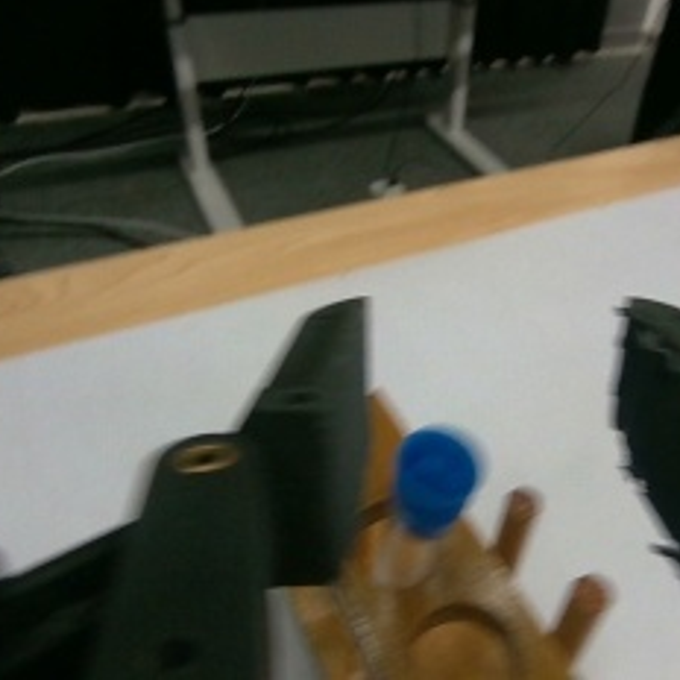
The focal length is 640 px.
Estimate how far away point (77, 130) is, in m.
1.791
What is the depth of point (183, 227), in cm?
149.3
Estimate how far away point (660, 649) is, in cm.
21.7
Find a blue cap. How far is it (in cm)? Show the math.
Position in the image: (438, 467)
Opposite edges: (435, 429), (435, 537)
Apparent size = 537 - 429 = 108 px
Real size ~ 2.2 cm
Depth = focal length * real size / apparent size = 640 * 2.2 / 108 = 13.0 cm
